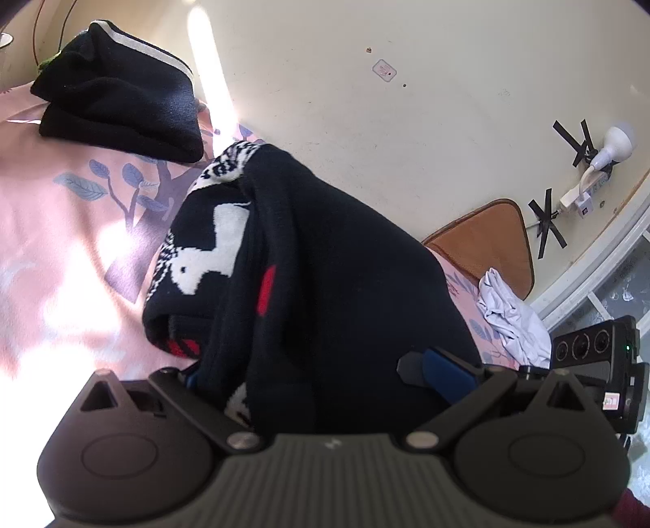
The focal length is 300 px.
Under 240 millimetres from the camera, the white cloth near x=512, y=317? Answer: no
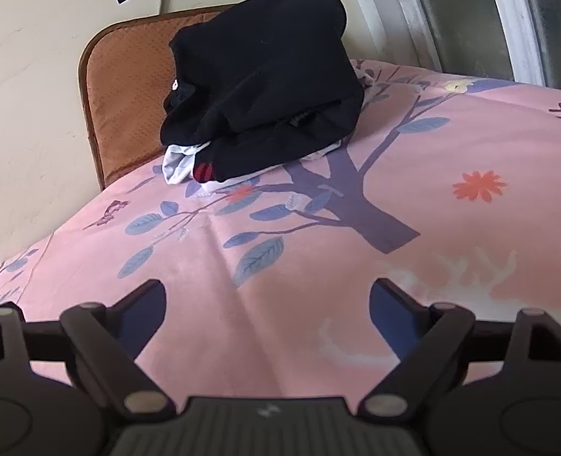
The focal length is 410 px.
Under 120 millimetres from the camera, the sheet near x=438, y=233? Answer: no
